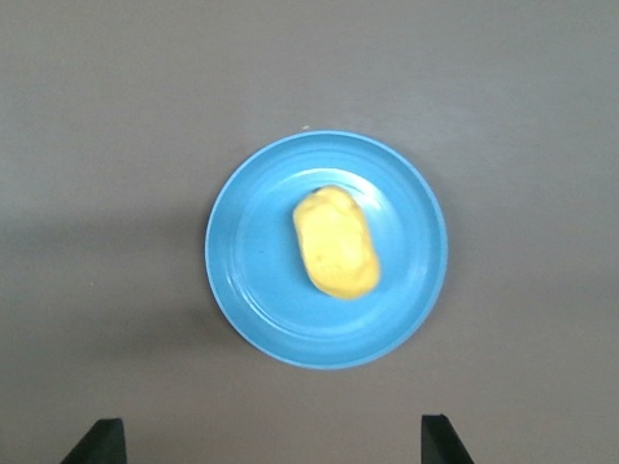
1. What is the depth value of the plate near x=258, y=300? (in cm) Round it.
Approximately 43 cm.
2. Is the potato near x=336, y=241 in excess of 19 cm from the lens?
Yep
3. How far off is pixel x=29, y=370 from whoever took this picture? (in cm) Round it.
I'd say 44 cm.
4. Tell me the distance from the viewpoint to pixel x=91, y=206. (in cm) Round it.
It's roughly 43 cm from the lens.
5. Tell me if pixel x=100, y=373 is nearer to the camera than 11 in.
Nope
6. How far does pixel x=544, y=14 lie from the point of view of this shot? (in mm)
Depth: 412 mm.
